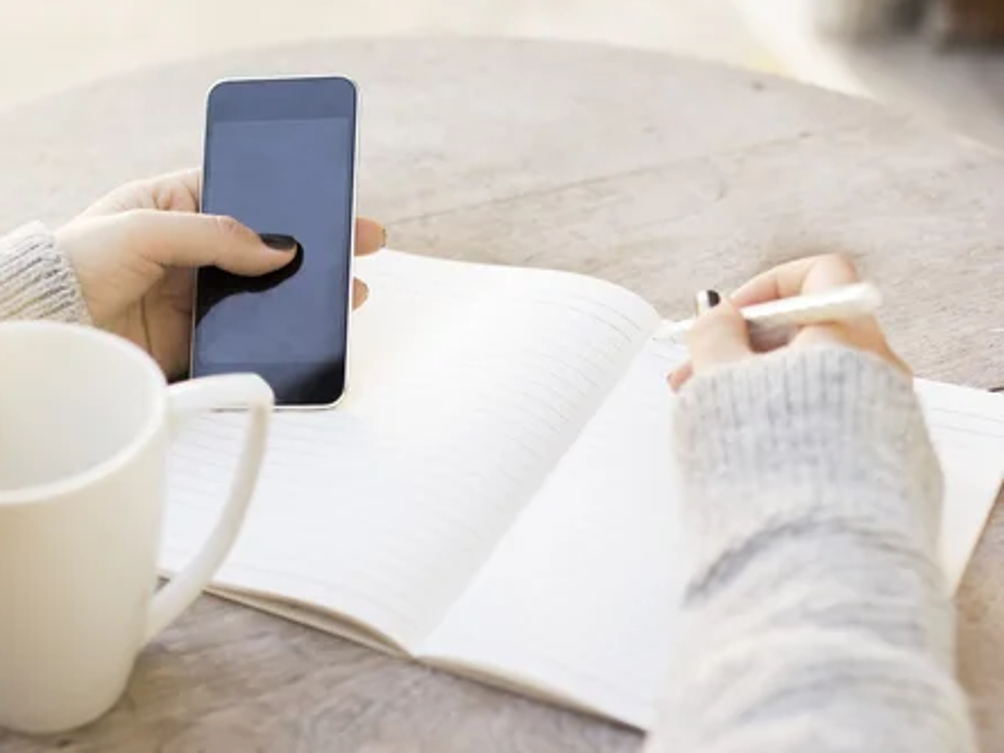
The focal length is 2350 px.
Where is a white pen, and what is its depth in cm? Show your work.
Pixel: (796, 311)
Edge pixels: (656, 334), (880, 298)
Size in the image = √((880 − 656)² + (334 − 298)²) = 227 px
Physical size ≈ 7.7 cm
Distance from the camera = focal length × physical size / size in the image = 2350 × 7.7 / 227 = 79.7 cm
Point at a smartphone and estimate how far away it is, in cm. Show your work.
Pixel: (282, 198)
Edge pixels: (279, 404), (284, 80)
Size in the image = √((284 − 279)² + (404 − 80)²) = 324 px
Physical size ≈ 12.6 cm
Distance from the camera = focal length × physical size / size in the image = 2350 × 12.6 / 324 = 91.4 cm
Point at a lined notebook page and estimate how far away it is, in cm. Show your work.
Pixel: (415, 443)
Edge pixels: (225, 588), (619, 289)
Size in the image = √((619 − 225)² + (588 − 289)²) = 495 px
Physical size ≈ 17.8 cm
Distance from the camera = focal length × physical size / size in the image = 2350 × 17.8 / 495 = 84.5 cm
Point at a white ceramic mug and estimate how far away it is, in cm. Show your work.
Pixel: (39, 509)
Edge pixels: (30, 323), (53, 731)
Size in the image = √((53 − 30)² + (731 − 323)²) = 409 px
Physical size ≈ 12.4 cm
Distance from the camera = focal length × physical size / size in the image = 2350 × 12.4 / 409 = 71.2 cm
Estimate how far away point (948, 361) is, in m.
0.890
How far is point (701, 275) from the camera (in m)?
0.942
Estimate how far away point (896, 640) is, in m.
0.709
